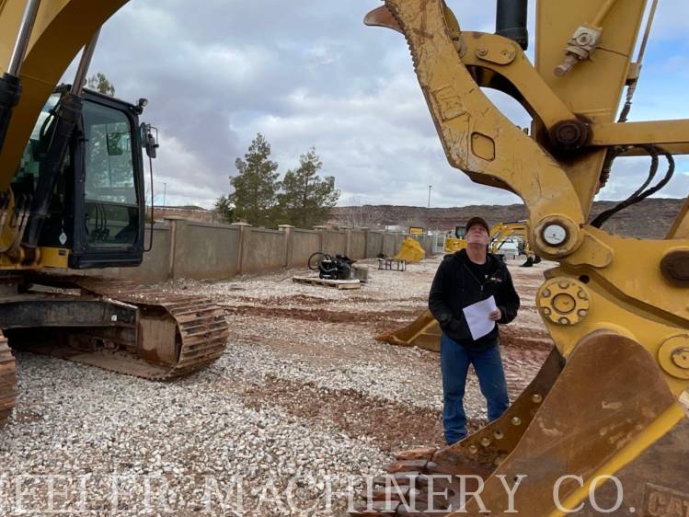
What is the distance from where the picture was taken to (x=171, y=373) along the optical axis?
187 inches

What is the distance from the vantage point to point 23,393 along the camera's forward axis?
421 centimetres

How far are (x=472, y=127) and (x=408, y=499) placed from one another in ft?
5.91

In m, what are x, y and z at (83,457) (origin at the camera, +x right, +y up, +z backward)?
(-1.54, -1.17, -3.24)

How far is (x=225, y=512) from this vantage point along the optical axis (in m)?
2.83

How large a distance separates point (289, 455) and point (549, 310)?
194cm

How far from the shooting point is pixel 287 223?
27053 mm

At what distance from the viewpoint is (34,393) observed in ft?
13.9

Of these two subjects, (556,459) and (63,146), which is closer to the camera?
(556,459)

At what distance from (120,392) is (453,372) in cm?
254

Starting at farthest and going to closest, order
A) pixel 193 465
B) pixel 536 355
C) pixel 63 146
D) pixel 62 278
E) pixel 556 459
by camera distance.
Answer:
pixel 536 355 → pixel 62 278 → pixel 63 146 → pixel 193 465 → pixel 556 459

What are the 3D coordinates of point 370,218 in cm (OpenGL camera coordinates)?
(278, 541, -7926)

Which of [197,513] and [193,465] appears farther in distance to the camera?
[193,465]

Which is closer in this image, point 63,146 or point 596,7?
point 596,7

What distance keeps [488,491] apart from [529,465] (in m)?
0.17

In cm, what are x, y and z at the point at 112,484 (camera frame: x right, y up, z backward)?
(-125, -121, -298)

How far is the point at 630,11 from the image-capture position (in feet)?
8.14

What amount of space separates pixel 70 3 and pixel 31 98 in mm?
782

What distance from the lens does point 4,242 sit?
14.9ft

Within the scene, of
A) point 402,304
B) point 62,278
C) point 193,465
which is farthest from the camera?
point 402,304

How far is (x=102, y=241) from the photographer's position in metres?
5.05

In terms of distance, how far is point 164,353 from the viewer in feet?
16.1

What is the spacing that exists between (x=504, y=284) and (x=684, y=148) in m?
1.76
